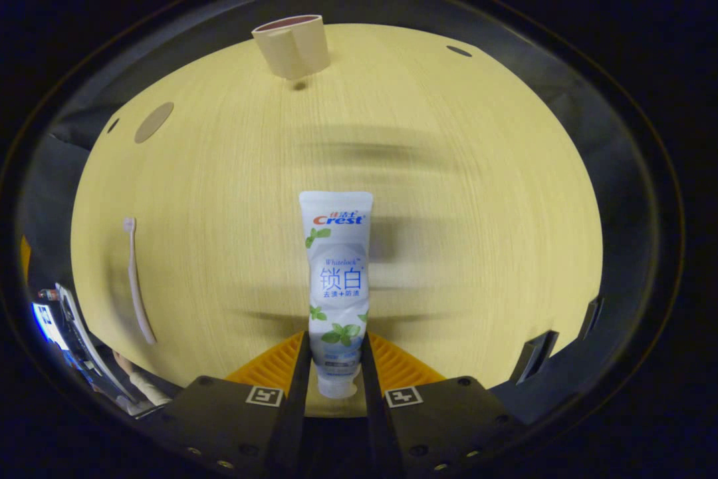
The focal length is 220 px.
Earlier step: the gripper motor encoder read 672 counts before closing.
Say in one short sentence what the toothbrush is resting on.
The toothbrush is resting on a light wooden tabletop.
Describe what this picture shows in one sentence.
A gripper with black and orange fingers is at a tube of Crest toothpaste above a light wooden table, with a toothbrush to the left and a cup at the far side.
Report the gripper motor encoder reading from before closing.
672 counts
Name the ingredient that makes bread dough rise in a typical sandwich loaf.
Yeast
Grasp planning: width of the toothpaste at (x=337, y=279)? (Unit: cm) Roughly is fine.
3 cm.
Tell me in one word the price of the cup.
Unknown
